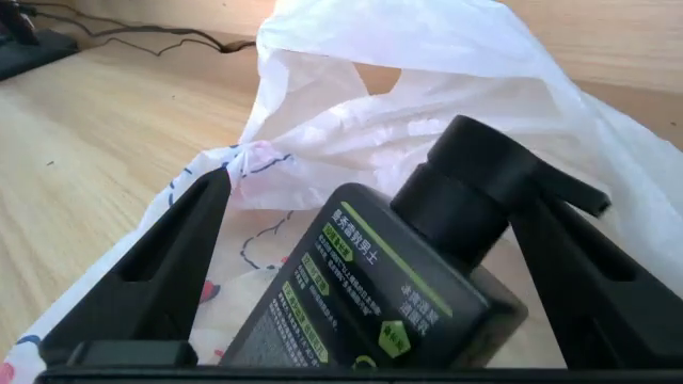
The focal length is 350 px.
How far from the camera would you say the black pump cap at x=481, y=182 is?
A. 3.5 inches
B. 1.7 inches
A.
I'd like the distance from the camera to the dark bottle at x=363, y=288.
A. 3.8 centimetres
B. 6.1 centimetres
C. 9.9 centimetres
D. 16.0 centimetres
C.
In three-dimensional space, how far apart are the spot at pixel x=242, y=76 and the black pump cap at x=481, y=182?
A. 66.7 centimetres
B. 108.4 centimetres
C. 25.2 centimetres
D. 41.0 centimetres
D.
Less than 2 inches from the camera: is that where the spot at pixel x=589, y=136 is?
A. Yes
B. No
B.
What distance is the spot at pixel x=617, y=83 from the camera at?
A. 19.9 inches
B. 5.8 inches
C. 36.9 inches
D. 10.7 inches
D.
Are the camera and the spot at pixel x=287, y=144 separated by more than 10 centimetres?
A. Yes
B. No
A.
